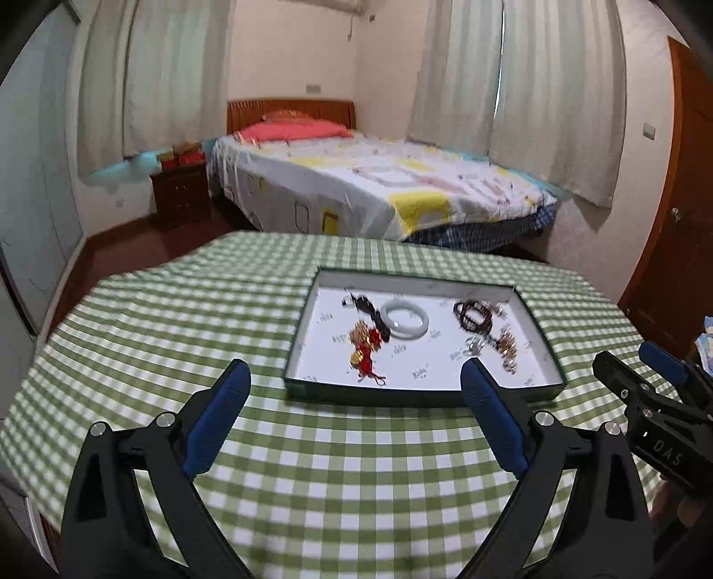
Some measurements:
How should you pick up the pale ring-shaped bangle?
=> Grip it gently by its band and lift slowly, since it could be brittle and other trinkets lie close by.
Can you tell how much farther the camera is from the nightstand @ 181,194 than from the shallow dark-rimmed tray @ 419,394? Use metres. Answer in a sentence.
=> Depth-wise, the nightstand @ 181,194 exceeds the shallow dark-rimmed tray @ 419,394 by 1.432 m.
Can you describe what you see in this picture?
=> I see a bedroom where a tray of bracelets and small trinkets sits on a green-and-white checked cloth, with gripper fingers in front and a bed, curtains and a door behind.
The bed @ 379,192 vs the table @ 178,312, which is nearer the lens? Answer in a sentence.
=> Of the bed @ 379,192 and the table @ 178,312, the lower depth value goes to the table.
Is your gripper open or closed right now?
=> The gripper is open.
